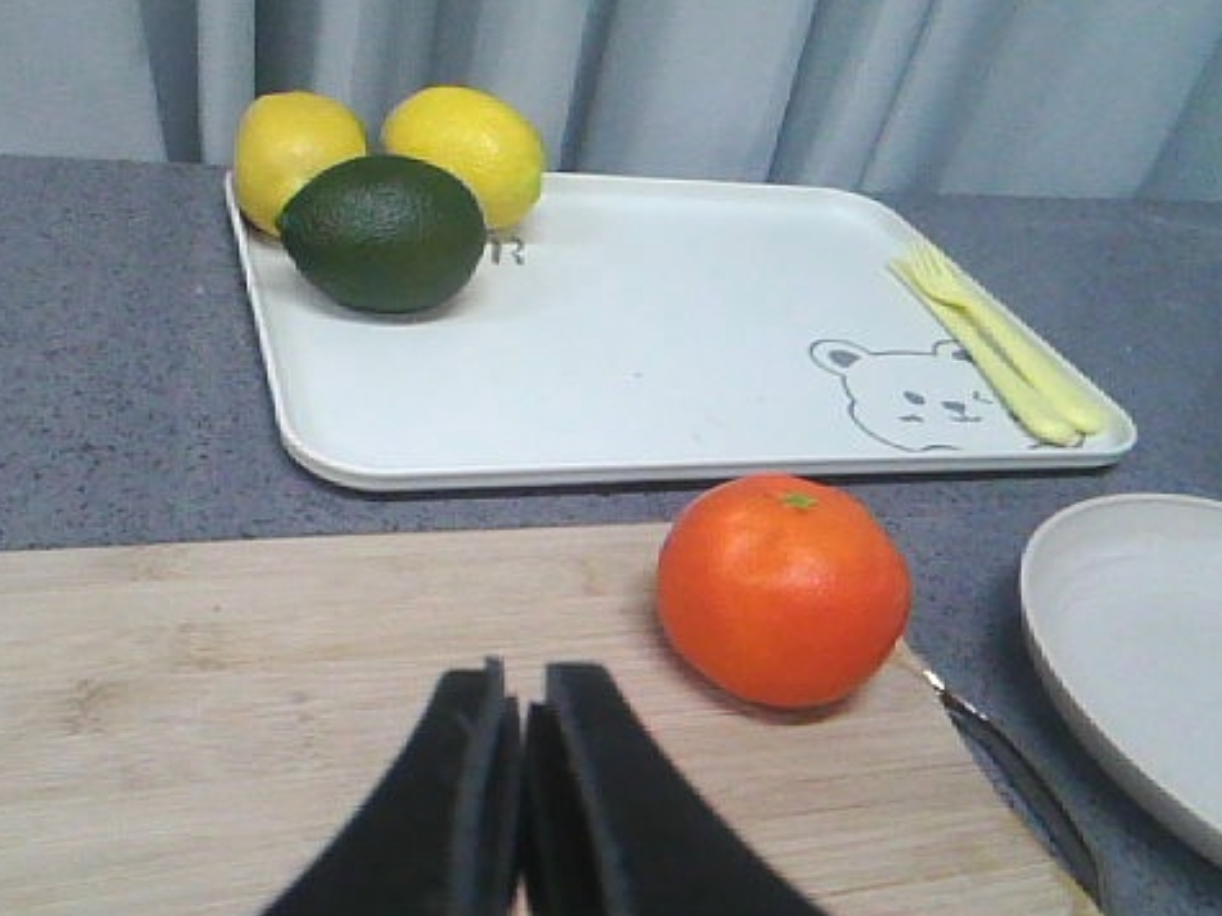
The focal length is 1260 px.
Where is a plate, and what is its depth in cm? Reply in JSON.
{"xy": [1179, 613], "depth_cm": 47.1}
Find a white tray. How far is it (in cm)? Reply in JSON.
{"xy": [665, 330], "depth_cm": 57.7}
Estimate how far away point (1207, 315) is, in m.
0.727
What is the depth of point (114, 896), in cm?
28.2
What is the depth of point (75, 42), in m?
0.584
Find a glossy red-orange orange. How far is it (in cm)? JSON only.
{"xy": [785, 590], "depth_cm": 34.3}
